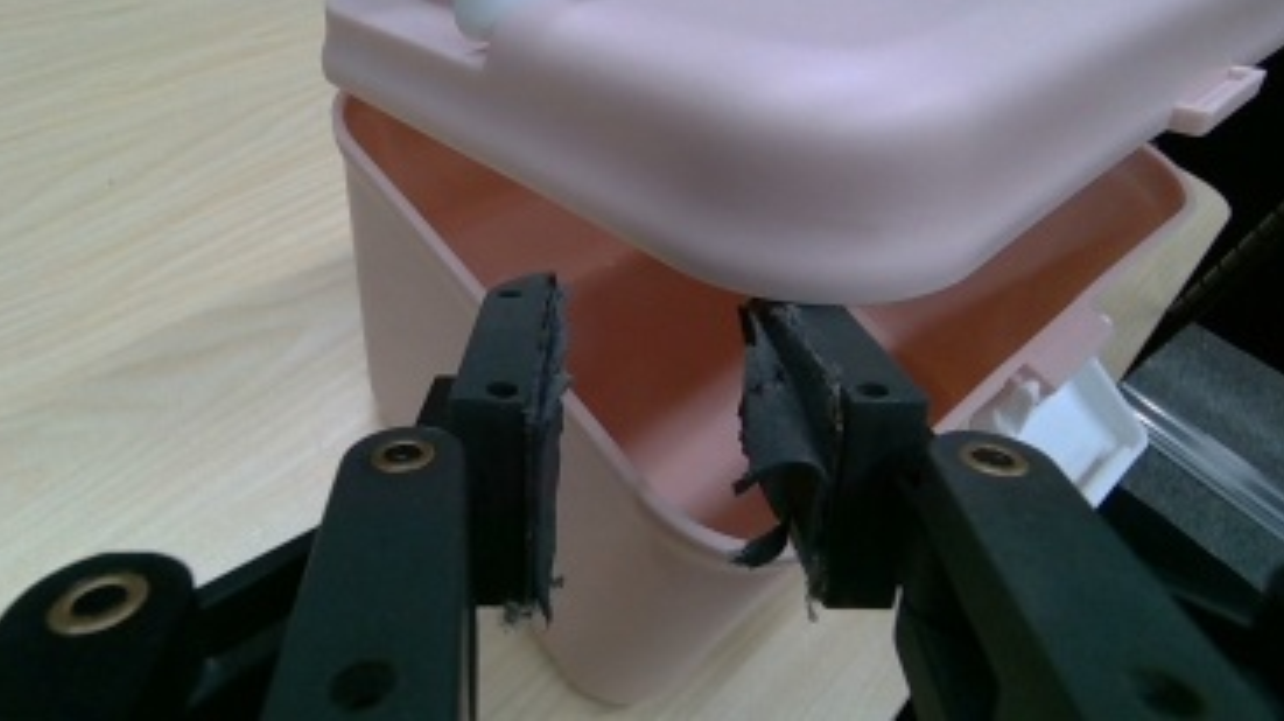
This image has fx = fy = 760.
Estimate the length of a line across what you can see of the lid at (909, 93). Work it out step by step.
Real span ≈ 17.9 cm
Endpoints: (344, 88), (1243, 96)
Span in pixels = √((1243 - 344)² + (96 - 88)²) = 899 px
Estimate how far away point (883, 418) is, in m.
0.07
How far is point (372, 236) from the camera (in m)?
0.20
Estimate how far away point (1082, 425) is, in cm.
32.5
